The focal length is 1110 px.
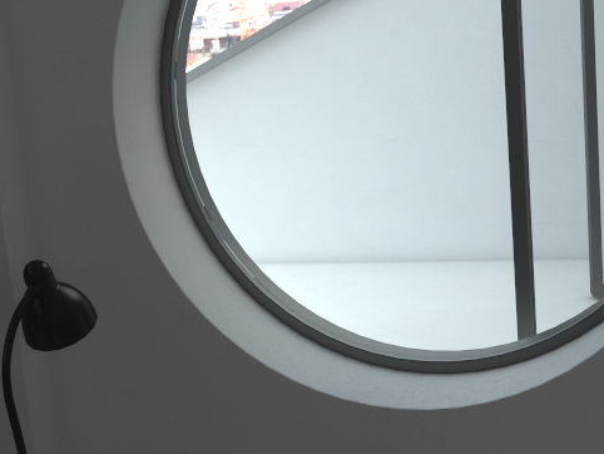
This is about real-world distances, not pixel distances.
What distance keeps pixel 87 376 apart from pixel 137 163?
0.59 m

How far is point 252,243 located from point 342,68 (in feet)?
13.5

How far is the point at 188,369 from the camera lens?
291 centimetres

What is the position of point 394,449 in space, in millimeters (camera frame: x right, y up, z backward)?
(230, -556, -2753)

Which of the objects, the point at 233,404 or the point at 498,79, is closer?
the point at 233,404

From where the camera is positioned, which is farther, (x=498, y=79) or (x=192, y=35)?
(x=192, y=35)

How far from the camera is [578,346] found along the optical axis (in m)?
2.71

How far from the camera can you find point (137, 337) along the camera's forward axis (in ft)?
9.66

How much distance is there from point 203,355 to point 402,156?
66.8 feet

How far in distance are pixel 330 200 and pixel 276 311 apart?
66.4 feet

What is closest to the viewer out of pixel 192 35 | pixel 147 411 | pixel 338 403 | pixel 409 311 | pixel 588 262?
pixel 338 403

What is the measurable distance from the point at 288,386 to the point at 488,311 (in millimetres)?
19271

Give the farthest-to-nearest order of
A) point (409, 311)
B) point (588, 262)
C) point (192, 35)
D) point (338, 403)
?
1. point (588, 262)
2. point (192, 35)
3. point (409, 311)
4. point (338, 403)

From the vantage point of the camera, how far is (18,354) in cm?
292

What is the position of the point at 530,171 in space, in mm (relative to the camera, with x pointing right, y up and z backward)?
(8145, 1983, -39271)

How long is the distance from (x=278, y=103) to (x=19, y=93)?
67.2 ft

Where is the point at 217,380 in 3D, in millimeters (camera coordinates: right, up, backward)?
(-219, -399, -2888)

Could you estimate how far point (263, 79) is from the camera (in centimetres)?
2327

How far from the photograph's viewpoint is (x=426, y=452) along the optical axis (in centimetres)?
273

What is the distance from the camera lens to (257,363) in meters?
2.84

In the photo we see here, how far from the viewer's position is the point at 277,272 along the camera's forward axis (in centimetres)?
2315

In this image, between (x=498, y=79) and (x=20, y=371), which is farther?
(x=498, y=79)

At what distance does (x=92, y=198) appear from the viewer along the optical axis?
291 centimetres
